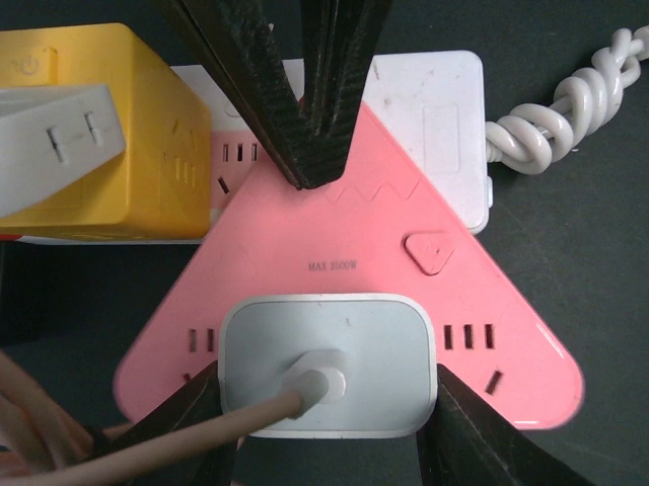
<question>Would the surface at 427,428 be farther from the viewpoint than the surface at 469,96? Answer yes or no.</question>
<answer>No</answer>
<question>How much distance lies between the surface at 469,96 and the surface at 106,414, point to point? Use inches. Leave out the unit.</question>
<answer>8.8</answer>
<question>Need the farther of the surface at 106,414 and the surface at 227,268 from the camera.</question>
<answer>surface at 106,414</answer>
<question>Depth-wise, how much farther is the surface at 256,145 than the surface at 224,289? Use inches. Leave out the unit.</question>
<answer>1.4</answer>
<question>Compute the depth of the surface at 517,327 in camera coordinates. Use inches. Leave out the unit.</question>
<answer>4.8</answer>
